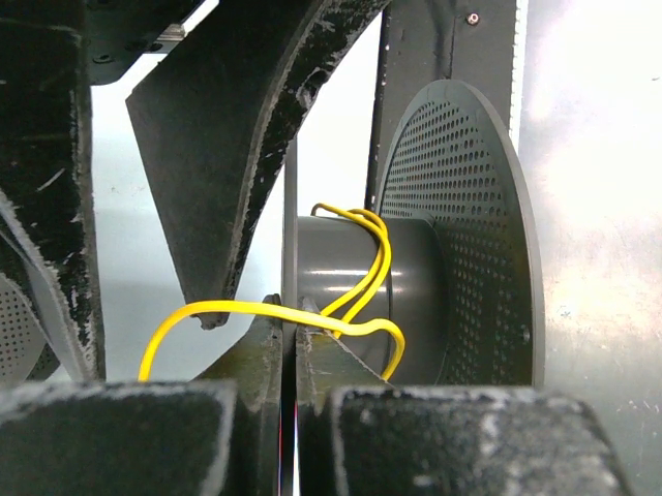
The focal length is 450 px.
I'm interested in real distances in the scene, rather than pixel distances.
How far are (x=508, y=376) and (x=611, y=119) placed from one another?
398 millimetres

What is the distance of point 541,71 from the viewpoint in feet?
1.370

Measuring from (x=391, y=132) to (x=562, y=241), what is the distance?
0.182m

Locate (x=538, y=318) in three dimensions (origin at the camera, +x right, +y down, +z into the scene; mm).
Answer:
(53, 18, 118)

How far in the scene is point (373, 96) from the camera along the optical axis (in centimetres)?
39.0

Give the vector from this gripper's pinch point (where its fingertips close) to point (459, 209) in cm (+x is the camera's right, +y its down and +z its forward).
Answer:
(5.9, -3.3, 1.6)

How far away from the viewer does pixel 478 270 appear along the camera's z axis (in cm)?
14.8

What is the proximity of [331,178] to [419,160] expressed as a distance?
180mm

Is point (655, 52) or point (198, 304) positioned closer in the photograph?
point (198, 304)

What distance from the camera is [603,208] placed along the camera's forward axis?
422mm

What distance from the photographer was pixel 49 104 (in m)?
0.064

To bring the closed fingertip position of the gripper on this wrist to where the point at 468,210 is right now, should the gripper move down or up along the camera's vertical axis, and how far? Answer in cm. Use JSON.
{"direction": "up", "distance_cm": 3.2}

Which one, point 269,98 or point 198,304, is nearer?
point 269,98

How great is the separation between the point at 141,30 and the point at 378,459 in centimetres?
11.1

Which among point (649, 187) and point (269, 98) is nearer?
point (269, 98)

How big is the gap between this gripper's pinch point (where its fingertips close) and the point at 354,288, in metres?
0.028

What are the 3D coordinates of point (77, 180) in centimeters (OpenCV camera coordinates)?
(-4.5, -1.2, 7.6)

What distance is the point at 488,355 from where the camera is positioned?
0.453ft

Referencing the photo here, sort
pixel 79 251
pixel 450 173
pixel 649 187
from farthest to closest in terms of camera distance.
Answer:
1. pixel 649 187
2. pixel 450 173
3. pixel 79 251

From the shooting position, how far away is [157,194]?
132mm

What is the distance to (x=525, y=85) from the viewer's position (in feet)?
1.359

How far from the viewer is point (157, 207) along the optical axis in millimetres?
134

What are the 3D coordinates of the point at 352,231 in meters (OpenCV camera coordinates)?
(0.008, -0.007, 0.185)

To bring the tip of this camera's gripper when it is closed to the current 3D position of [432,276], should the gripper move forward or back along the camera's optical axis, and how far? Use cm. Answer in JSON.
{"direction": "forward", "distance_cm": 2.7}

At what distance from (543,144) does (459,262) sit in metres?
0.307

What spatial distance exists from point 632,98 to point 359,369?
1.547ft

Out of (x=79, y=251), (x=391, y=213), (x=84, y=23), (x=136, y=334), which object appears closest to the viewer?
(x=84, y=23)
